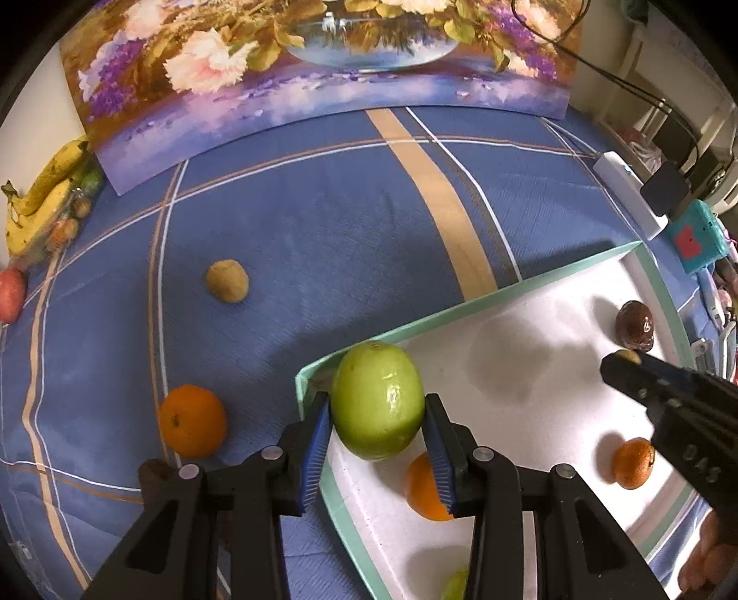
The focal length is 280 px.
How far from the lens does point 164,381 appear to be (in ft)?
0.449

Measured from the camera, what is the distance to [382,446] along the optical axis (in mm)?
99

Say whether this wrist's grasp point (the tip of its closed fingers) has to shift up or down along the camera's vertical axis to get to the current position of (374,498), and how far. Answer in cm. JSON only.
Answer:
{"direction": "down", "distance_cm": 5.2}

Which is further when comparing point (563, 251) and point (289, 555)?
point (563, 251)

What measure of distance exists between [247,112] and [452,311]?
257 mm

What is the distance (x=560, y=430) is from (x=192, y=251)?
0.266 m

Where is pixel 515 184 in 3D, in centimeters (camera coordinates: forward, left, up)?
(19.2, -11.7, 11.5)

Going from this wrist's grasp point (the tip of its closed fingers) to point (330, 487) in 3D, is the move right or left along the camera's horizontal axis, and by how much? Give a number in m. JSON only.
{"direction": "left", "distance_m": 0.018}

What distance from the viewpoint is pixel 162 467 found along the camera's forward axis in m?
0.113

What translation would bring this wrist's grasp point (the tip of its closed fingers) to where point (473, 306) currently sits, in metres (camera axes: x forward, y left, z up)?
(0.001, -0.049, 0.043)

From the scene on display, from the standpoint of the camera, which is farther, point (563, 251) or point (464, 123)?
point (464, 123)

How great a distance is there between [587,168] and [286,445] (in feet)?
1.269

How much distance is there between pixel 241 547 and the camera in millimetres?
42

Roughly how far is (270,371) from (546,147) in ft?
1.128

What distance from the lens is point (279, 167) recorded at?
0.192 meters

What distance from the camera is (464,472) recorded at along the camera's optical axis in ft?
0.228

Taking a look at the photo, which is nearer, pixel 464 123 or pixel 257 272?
pixel 257 272

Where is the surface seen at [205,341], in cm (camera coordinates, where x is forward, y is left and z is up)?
(14.6, 9.8, -1.0)

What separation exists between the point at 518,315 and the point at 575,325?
0.049 metres

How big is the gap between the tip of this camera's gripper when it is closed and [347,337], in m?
0.036

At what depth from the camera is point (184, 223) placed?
173 mm

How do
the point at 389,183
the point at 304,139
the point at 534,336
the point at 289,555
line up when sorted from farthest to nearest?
the point at 304,139
the point at 389,183
the point at 534,336
the point at 289,555

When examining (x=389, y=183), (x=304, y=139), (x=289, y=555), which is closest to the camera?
(x=289, y=555)

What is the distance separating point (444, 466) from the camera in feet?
0.252

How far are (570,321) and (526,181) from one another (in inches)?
4.99

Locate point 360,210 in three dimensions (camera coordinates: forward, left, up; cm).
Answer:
(17.4, 0.8, 7.4)

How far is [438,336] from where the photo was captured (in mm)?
150
